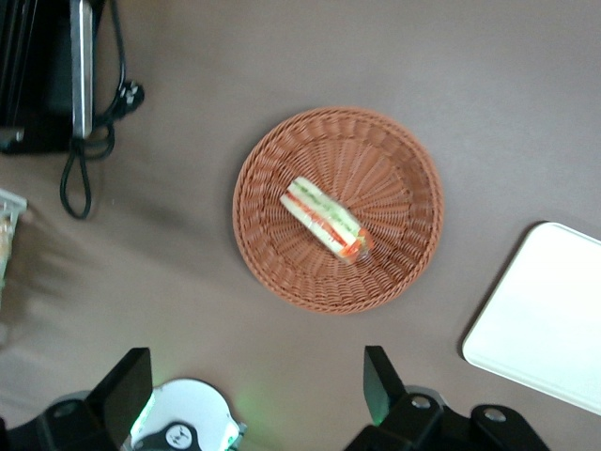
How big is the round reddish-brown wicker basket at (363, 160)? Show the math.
Real span ~ 29.1 cm
Opposite edges: (233, 210), (442, 210)
Span in the image = 442 - 233 = 209 px
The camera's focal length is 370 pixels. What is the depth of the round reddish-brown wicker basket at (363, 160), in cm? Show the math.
Distance = focal length * real span / span in the image = 370 * 29.1 / 209 = 51.5 cm
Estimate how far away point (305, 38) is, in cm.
50.1
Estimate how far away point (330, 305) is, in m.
0.545
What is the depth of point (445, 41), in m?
0.496
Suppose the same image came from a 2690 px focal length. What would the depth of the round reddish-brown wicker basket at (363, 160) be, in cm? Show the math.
Distance = focal length * real span / span in the image = 2690 * 29.1 / 209 = 374.5 cm
